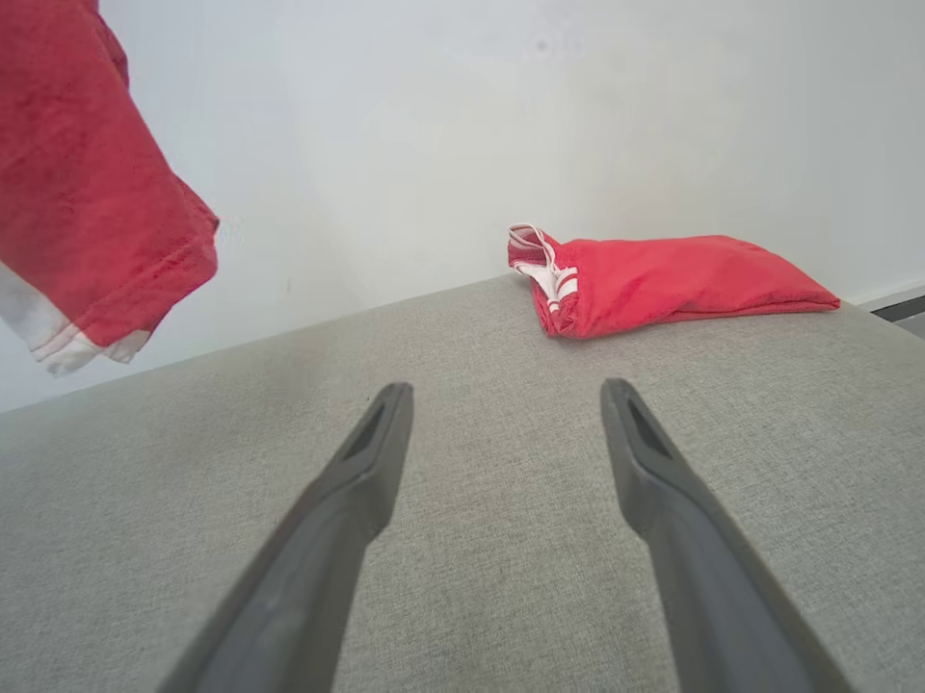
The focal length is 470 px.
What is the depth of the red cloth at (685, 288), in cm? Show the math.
True size ≈ 22.1 cm
Edge pixels: (534, 280), (836, 297)
Size in pixels = √((836 - 534)² + (297 - 280)²) = 302 px
Distance = focal length · true size / size in pixels = 470 · 22.1 / 302 = 34.4 cm
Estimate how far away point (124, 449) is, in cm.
30.0
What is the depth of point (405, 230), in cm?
59.5
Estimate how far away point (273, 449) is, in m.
0.276
